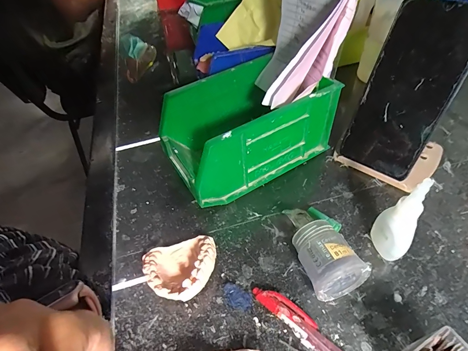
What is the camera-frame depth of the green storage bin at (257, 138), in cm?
31.2
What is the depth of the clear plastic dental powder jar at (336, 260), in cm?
23.2
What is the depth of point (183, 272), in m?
0.231
